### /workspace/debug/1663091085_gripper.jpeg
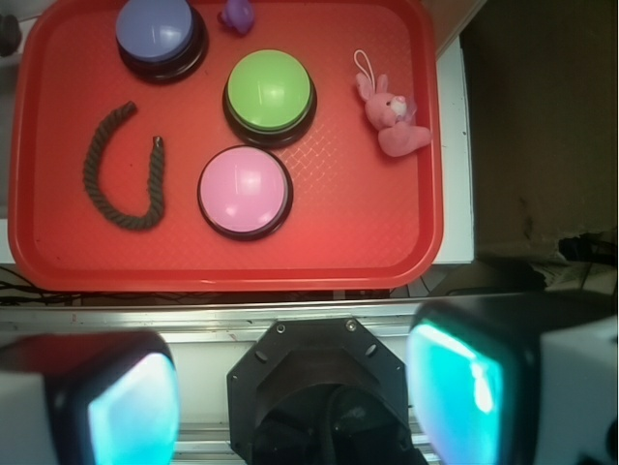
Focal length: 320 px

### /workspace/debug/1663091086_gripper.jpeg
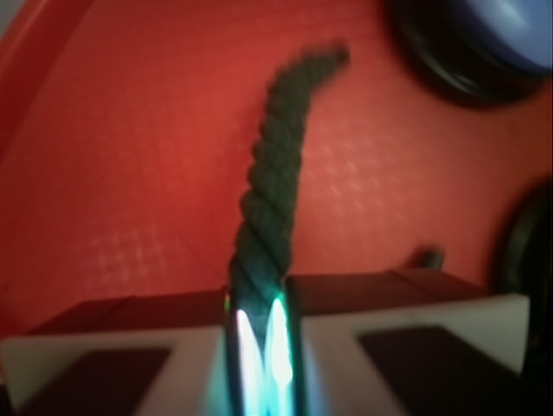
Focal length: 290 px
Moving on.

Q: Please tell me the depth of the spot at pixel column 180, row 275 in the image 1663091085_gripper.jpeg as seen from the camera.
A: 28.6 cm
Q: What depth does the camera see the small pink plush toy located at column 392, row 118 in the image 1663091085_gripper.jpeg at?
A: 27.6 cm
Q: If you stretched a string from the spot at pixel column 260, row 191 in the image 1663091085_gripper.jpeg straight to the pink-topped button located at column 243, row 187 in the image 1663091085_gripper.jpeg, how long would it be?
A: 1.5 cm
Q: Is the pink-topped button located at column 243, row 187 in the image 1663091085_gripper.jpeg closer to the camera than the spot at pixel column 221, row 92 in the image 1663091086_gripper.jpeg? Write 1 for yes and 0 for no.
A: 0
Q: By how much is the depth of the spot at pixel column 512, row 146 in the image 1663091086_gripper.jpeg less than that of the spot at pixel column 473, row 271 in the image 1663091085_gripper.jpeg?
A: 18.7 cm
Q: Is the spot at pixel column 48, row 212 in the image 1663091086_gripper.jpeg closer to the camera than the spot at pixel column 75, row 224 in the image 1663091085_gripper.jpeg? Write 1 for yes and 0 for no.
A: 1
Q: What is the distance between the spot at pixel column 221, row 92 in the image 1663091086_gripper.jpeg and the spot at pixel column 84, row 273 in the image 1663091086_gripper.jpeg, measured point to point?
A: 9.2 cm
